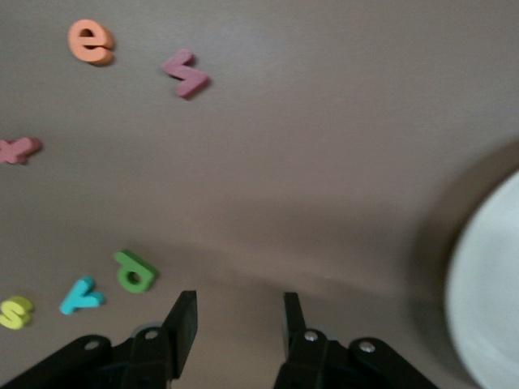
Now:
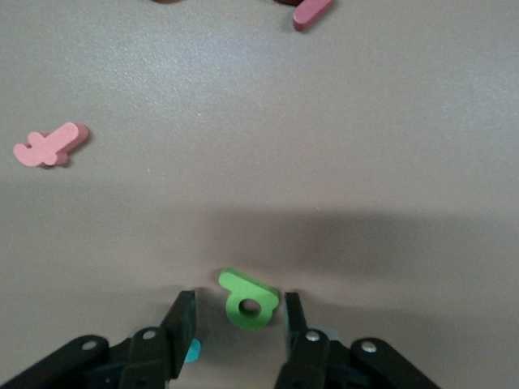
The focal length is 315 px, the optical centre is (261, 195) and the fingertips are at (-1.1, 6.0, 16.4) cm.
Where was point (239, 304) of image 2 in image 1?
[127, 276]
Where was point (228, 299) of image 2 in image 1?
[119, 271]
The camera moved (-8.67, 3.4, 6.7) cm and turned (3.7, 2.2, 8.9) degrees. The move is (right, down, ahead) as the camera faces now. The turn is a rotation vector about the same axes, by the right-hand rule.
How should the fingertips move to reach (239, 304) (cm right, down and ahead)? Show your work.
In image 1: (127, 276)
Lens distortion: small
Corrected for the turn = (127, 276) rotated by (-3.7, -2.2, -8.9) degrees = (126, 321)
Disparity in x = 126 − 239 = -113 px
Pixels from centre = 126 − 261 = -135 px
Depth = (focal length × move right − pixels from centre × move ahead) / disparity = (315 × (-8.67) − (-135) × 6.7) / (-113) = (-2731.05 − (-904.5)) / (-113) = -1826.55 / (-113) = 16.2 cm
Right of the camera = (x − centre x) × depth / focal length = (239 − 261) × 16.2 / 315 = -1.1 cm
Down from the camera = (y − centre y) × depth / focal length = (304 − 195) × 16.2 / 315 = 5.6 cm
Offset = (right, down, depth) − fingertips = (-1.1, 5.6, 16.2) − (-1.1, 6.0, 16.4) = (0.0, -0.4, -0.2) cm
Between the fingers? yes
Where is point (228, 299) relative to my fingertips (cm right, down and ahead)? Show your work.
In image 1: (119, 271)
Lens distortion: small
Corrected for the turn = (119, 271) rotated by (-3.7, -2.2, -8.9) degrees = (117, 317)
Disparity in x = 117 − 228 = -111 px
Pixels from centre = 117 − 261 = -144 px
Depth = (focal length × move right − pixels from centre × move ahead) / disparity = (315 × (-8.67) − (-144) × 6.7) / (-111) = (-2731.05 − (-964.8)) / (-111) = -1766.25 / (-111) = 15.9 cm
Right of the camera = (x − centre x) × depth / focal length = (228 − 261) × 15.9 / 315 = -1.7 cm
Down from the camera = (y − centre y) × depth / focal length = (299 − 195) × 15.9 / 315 = 5.2 cm
Offset = (right, down, depth) − fingertips = (-1.7, 5.2, 15.9) − (-1.1, 6.0, 16.4) = (-0.6, -0.8, -0.5) cm
Between the fingers? yes
